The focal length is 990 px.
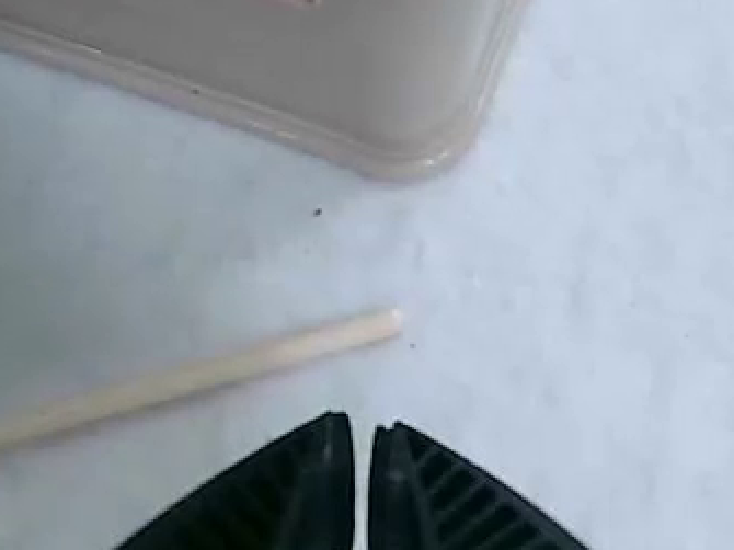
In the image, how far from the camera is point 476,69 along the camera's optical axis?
20.1 centimetres

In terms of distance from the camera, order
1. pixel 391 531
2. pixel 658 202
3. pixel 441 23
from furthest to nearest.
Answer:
pixel 658 202 → pixel 441 23 → pixel 391 531

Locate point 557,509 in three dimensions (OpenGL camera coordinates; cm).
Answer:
(3.7, -4.5, -18.8)

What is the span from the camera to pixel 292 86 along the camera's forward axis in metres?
0.20

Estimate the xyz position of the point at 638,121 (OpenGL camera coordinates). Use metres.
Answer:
(0.059, 0.033, -0.213)

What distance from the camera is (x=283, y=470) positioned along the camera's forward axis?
12.6 centimetres

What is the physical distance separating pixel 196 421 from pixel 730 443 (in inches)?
4.17

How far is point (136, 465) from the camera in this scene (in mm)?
193

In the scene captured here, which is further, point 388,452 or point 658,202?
point 658,202

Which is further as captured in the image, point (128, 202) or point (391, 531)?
point (128, 202)

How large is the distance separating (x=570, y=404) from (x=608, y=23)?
0.09 metres

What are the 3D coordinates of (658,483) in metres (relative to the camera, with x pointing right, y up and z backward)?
(0.057, -0.041, -0.189)

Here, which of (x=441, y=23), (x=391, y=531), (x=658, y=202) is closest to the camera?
(x=391, y=531)

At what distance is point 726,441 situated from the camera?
19.1 centimetres

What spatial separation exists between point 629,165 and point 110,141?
0.363ft

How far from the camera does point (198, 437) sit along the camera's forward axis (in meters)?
0.19

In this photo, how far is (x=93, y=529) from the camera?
0.622 ft

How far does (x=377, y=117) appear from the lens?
7.63 inches

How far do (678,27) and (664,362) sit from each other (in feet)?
0.25

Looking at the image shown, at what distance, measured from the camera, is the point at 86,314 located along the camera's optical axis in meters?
0.20

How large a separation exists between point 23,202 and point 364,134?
0.07m

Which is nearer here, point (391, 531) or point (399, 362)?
point (391, 531)
